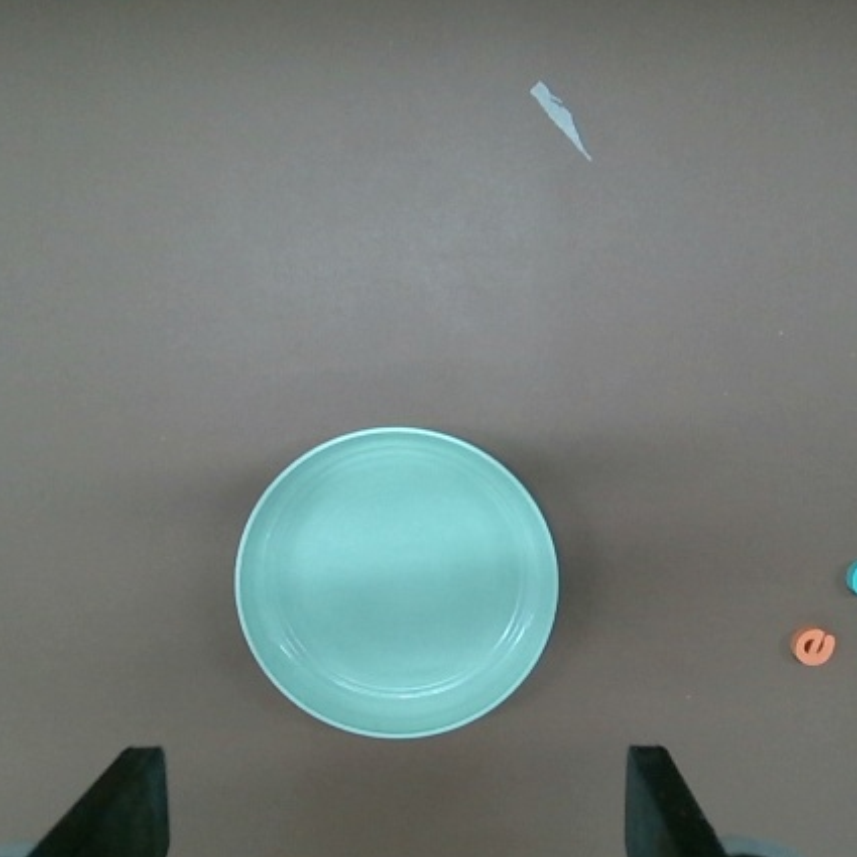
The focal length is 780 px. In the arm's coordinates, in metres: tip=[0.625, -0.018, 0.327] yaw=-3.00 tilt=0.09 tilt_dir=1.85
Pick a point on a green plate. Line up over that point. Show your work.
Green plate: pixel (398, 565)
Going straight down, the gripper lands at: (424, 472)
Error right in the picture ≈ -0.018 m
Error up in the picture ≈ -0.060 m
Picture right, in the arm's axes = (cos(yaw), sin(yaw)) = (cos(-3.00), sin(-3.00)) = (-0.990, -0.141)
Picture up, in the arm's axes = (-sin(yaw), cos(yaw)) = (0.141, -0.990)
Move = error right * picture right + error up * picture up = -0.018 * (-0.990, -0.141) + (-0.060) * (0.141, -0.990) = (0.009, 0.062) m
Target = tip + move = (0.625, -0.018) + (0.009, 0.062) = (0.634, 0.044) m
Length of the move = sqrt(0.009^2 + 0.062^2) = 0.063 m
Lined up already (within 0.02 m)? 0.063 >= 0.02, so no
